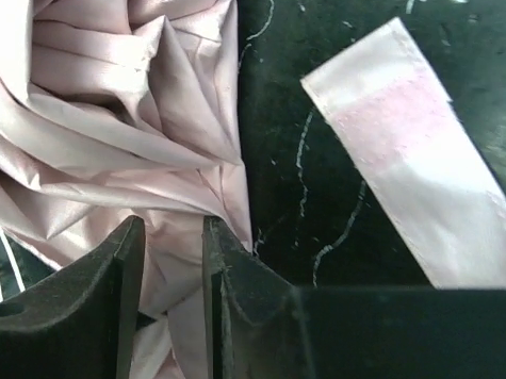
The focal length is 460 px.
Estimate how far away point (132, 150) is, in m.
0.134
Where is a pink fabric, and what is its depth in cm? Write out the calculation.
Position in the image: (377, 93)
Edges: (381, 204), (472, 144)
Apparent size = √((472 - 381)² + (204 - 144)²) = 109 px
True size ≈ 2.8 cm
Depth = focal length × true size / apparent size = 460 × 2.8 / 109 = 11.8 cm
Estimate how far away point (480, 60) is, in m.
0.112
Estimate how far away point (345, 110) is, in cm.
13.1
